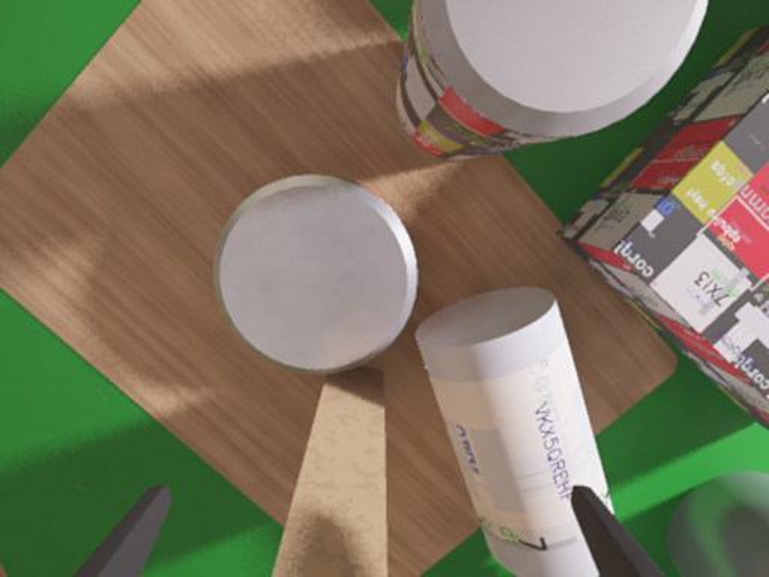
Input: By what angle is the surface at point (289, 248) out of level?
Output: roughly 0°
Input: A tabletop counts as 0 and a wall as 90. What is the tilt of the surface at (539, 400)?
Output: roughly 15°
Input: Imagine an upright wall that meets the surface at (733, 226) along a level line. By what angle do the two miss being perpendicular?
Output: roughly 0°
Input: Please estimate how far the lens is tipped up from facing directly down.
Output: roughly 13°
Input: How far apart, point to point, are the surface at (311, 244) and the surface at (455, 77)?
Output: roughly 11.4 centimeters
